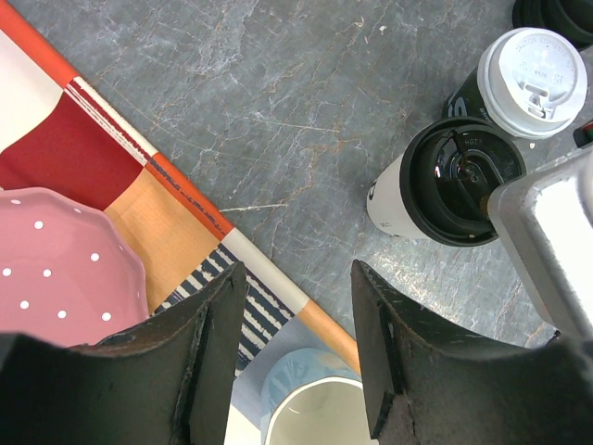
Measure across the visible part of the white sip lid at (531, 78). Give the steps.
Actual size ≈ 8.5 cm
Edges: (513, 31), (554, 133)
Apparent size = √((554 - 513)² + (133 - 31)²) = 110 px
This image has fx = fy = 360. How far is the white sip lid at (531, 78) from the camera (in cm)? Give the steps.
Distance = focal length · actual size / apparent size = 360 · 8.5 / 110 = 27.8 cm
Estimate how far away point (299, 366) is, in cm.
25.8
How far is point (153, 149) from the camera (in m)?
0.31
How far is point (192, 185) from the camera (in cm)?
31.4
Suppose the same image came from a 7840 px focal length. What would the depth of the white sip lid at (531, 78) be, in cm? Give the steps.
Distance = focal length · actual size / apparent size = 7840 · 8.5 / 110 = 605.8 cm
